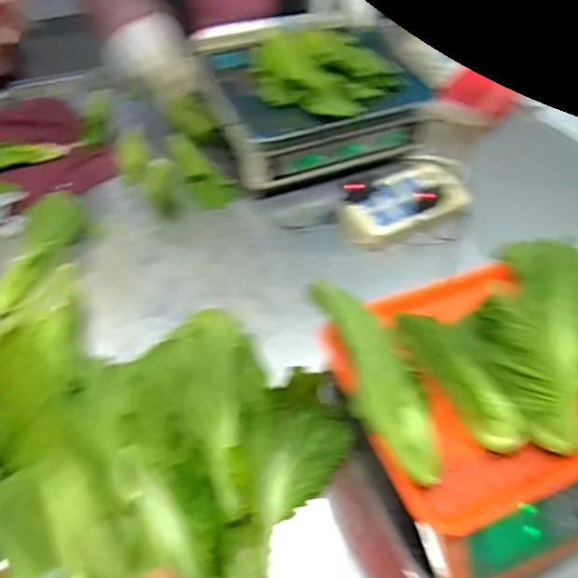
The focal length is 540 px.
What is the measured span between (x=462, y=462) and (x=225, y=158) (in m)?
0.59

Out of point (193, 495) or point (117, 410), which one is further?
point (117, 410)

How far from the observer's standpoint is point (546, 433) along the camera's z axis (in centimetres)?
48.1

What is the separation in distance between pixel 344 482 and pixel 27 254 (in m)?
0.49

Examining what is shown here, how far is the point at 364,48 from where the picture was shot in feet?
2.69

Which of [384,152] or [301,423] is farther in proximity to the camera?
[384,152]

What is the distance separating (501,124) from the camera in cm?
104.9

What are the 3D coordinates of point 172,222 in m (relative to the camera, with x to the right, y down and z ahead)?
(-0.171, -0.098, 0.789)

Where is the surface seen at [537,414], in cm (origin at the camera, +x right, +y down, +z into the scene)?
(22.4, 11.3, 48.4)

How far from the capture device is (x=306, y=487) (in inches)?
22.14

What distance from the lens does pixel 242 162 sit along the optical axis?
78.6 cm

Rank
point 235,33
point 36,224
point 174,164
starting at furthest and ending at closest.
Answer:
point 235,33 > point 174,164 > point 36,224

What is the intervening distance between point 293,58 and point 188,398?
53.2cm

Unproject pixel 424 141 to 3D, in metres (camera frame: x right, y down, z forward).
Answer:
(0.226, -0.246, 0.894)

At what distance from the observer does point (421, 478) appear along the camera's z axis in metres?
0.46

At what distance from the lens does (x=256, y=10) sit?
3.208 ft

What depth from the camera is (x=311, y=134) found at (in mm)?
780

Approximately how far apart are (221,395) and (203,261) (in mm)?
246

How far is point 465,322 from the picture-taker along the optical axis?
51.6cm

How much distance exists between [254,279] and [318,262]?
0.10 m

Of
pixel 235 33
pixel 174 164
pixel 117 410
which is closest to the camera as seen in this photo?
pixel 117 410

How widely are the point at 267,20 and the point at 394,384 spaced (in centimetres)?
78.6

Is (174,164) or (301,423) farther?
(174,164)
